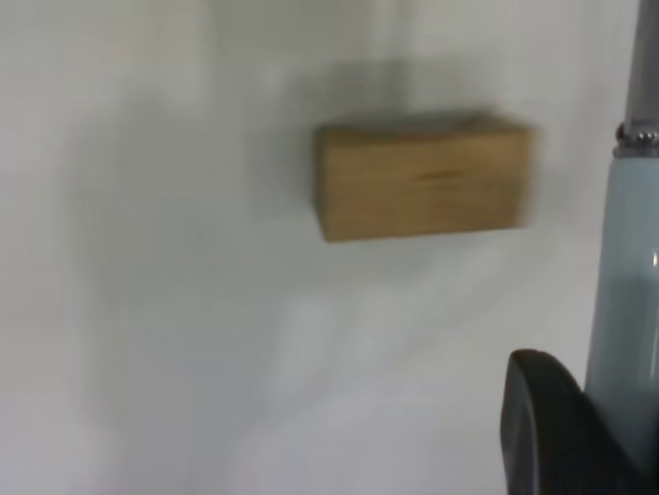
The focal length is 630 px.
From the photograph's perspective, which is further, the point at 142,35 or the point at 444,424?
the point at 444,424

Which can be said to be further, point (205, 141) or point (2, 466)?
point (2, 466)

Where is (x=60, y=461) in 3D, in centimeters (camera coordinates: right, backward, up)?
(-9.8, -23.4, -7.8)

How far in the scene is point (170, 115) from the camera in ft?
0.636

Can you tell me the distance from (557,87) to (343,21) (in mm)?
72

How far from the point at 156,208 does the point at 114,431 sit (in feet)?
0.287

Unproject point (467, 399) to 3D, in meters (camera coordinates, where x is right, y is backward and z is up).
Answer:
(0.054, -0.246, -0.059)

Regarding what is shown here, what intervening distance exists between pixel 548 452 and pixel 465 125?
0.429 feet

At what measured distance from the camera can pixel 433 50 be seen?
19.5 cm

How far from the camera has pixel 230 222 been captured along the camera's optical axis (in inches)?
8.21

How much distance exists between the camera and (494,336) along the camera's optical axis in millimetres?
237

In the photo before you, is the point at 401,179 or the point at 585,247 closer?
the point at 401,179

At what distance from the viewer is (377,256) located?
21.9 cm

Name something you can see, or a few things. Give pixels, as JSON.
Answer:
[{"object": "spoon", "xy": [626, 299]}]

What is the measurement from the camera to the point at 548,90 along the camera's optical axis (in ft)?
0.671

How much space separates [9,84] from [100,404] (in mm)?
112

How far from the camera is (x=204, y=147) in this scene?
199 millimetres

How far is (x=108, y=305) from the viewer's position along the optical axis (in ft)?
0.703
